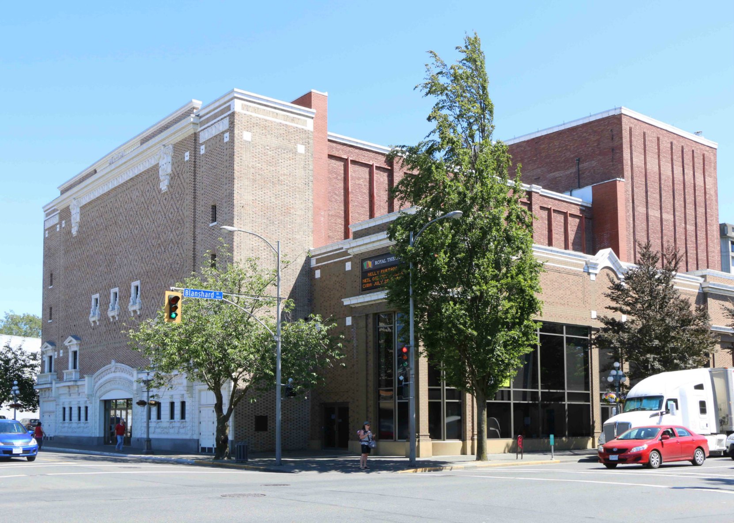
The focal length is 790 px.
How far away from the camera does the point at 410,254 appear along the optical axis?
29672 millimetres

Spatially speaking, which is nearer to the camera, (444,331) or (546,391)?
(444,331)

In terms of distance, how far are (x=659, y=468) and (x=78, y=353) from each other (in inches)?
1710

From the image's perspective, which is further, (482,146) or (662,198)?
(662,198)

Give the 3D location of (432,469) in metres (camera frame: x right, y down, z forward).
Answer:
(2.32, 7.39, 28.16)

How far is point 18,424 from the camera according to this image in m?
33.3

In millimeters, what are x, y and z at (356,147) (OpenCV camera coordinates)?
(-630, -6928, 48031)

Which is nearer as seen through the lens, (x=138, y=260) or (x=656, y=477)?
(x=656, y=477)

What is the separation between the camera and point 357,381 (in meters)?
38.4

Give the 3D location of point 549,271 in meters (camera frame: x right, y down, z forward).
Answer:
(9.09, 0.49, 39.41)

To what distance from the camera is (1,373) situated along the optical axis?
64750mm

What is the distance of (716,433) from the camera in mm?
33219

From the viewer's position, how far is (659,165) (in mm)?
59750

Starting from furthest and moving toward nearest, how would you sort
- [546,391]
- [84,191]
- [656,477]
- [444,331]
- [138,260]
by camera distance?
1. [84,191]
2. [138,260]
3. [546,391]
4. [444,331]
5. [656,477]

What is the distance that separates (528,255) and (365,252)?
384 inches

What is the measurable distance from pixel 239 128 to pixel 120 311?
1675cm

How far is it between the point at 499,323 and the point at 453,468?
5609 millimetres

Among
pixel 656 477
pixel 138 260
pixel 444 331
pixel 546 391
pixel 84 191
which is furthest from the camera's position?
pixel 84 191

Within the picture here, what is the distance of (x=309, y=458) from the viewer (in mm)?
35438

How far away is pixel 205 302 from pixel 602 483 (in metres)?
19.5

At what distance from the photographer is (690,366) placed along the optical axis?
3941 cm

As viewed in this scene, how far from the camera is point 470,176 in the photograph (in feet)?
101

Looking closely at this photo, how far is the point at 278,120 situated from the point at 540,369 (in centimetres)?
1926
